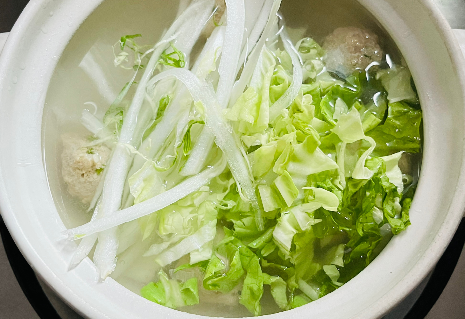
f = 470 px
What is the distance between the pork meatball located at (82, 166) and the white radish strip located at (146, 205), measured point to point? Answer in centimetres. Round it.
4cm
What is the distance between the spot at pixel (100, 36) and the spot at pixel (74, 112), measured point to point? Answer in centimetres. Round it.
5cm
What is the distance between the spot at pixel (20, 180) and the spot at pixel (278, 31), measured point to point? Answer in centimetres. Round it.
17cm
Of the spot at pixel (278, 31) and the white radish strip located at (146, 205), which lies nearer to the camera?
the white radish strip located at (146, 205)
Which of the spot at pixel (74, 112) and the spot at pixel (20, 180) is at the greater distance from the camera?
the spot at pixel (74, 112)
Find the depth of the pork meatball located at (82, 166). Answer in centimetres. Round it.
26cm
distance camera the spot at pixel (100, 36)
Answer in centimetres. Round it.
28cm
